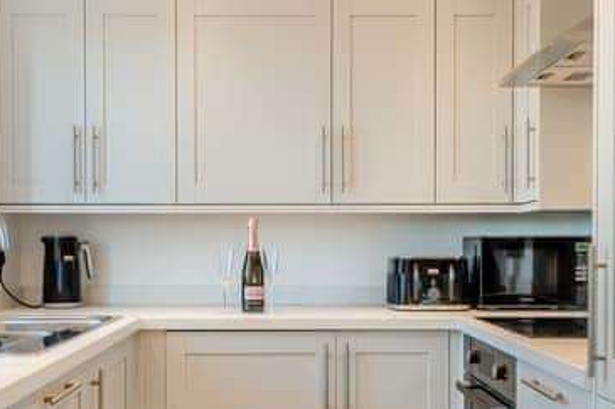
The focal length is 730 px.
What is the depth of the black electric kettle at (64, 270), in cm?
284.2
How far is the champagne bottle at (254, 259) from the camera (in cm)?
269.3
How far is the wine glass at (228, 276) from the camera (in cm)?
300.2
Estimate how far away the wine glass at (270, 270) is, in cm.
299.6
